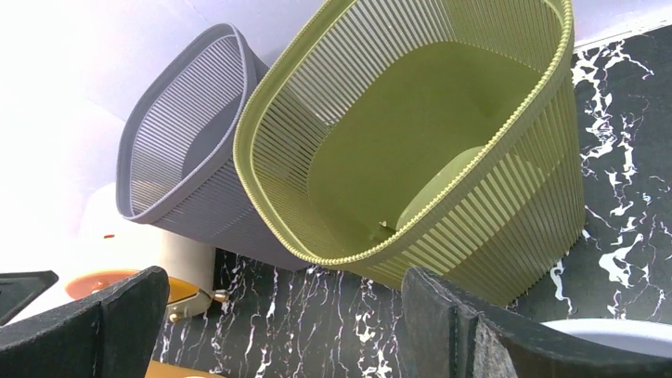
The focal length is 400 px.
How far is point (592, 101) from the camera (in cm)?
48.7
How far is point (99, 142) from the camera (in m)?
0.907
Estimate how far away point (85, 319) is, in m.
0.092
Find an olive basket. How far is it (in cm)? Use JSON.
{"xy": [432, 139], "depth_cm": 50.5}
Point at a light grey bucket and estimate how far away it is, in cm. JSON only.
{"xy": [638, 338], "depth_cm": 17.8}
